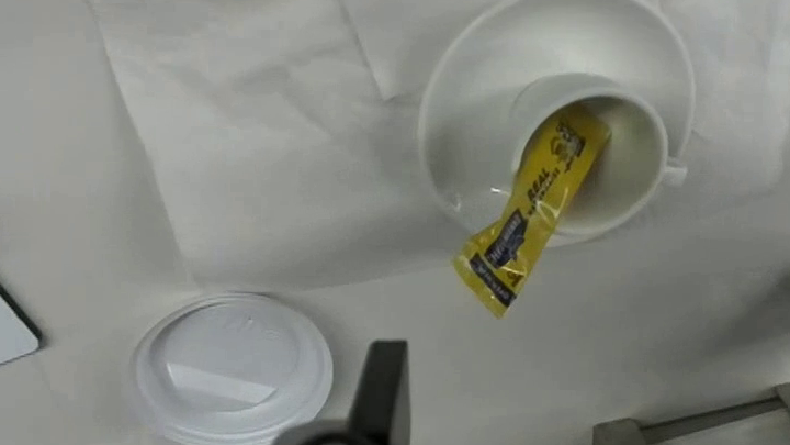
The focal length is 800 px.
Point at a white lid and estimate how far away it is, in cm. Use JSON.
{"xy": [235, 353], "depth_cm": 38.7}
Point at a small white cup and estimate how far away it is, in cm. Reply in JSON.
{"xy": [634, 166], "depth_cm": 32.9}
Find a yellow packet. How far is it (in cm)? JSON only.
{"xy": [498, 256], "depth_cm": 28.9}
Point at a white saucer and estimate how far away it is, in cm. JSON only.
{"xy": [562, 31], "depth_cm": 32.3}
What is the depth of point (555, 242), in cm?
37.4
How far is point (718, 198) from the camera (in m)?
0.400
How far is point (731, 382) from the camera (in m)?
0.485
